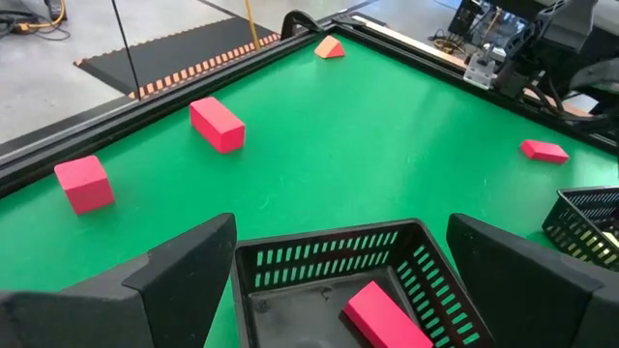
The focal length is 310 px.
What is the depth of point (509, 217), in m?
0.367
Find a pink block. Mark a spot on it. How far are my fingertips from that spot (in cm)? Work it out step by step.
Where the fingertips would meet: at (341, 232), depth ≈ 11.0 cm
Pink block: at (80, 173), depth ≈ 24.8 cm
Ahead = object depth − fingertip depth = 24.8 − 11.0 = 13.8 cm
Right of the fingertips ≈ -19.5 cm
Down from the fingertips ≈ -2.2 cm
Total distance = √(ahead² + right² + down²) = √(13.8² + (-19.5)² + (-2.2)²) = 24.0 cm
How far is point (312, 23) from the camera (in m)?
0.598
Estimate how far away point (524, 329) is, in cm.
7.3
